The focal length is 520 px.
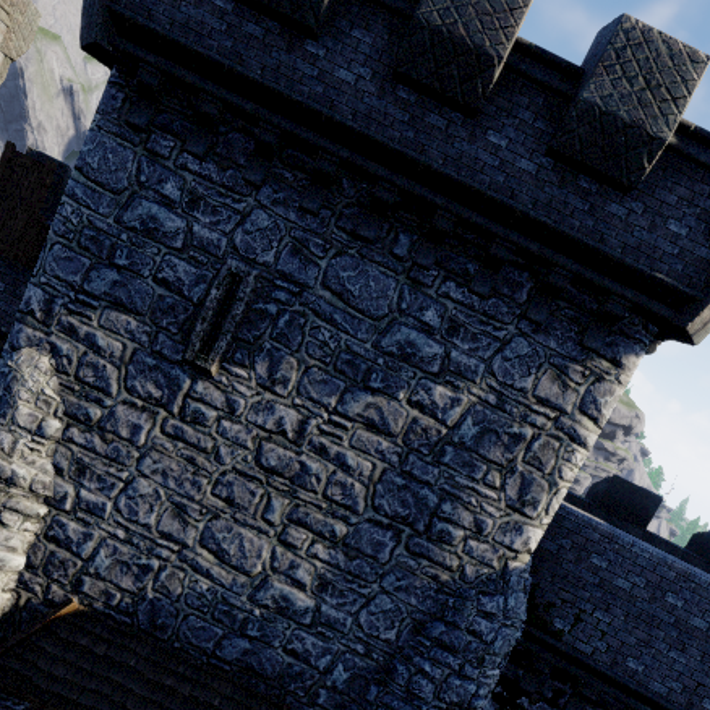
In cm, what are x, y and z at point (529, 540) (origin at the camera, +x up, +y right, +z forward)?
(-321, 298, 874)

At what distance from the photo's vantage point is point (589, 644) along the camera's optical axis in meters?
9.90

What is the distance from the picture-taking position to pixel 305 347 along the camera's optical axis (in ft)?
28.4

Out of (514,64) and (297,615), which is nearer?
(514,64)

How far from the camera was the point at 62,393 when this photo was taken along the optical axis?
340 inches

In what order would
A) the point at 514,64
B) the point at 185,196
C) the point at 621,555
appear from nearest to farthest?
the point at 514,64, the point at 185,196, the point at 621,555

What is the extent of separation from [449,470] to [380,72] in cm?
622

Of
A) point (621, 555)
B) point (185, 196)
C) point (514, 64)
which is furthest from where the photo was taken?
point (621, 555)

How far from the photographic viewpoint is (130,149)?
28.3 ft

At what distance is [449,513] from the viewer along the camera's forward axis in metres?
8.69

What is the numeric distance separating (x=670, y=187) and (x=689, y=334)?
222 cm

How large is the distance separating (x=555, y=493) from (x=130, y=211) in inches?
333

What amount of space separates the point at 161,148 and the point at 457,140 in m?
4.65

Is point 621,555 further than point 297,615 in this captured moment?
Yes

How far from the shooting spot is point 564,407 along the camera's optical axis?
869 centimetres

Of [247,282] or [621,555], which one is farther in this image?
[621,555]

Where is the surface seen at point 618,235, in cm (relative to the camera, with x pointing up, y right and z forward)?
(172, 391, 819)

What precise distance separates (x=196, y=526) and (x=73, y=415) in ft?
9.32

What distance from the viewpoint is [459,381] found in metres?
8.67

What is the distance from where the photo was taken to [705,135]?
26.9ft

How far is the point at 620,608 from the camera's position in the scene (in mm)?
9877

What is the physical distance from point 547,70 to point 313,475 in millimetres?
7085

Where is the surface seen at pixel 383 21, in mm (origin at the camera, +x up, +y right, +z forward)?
(4763, 384, 8149)
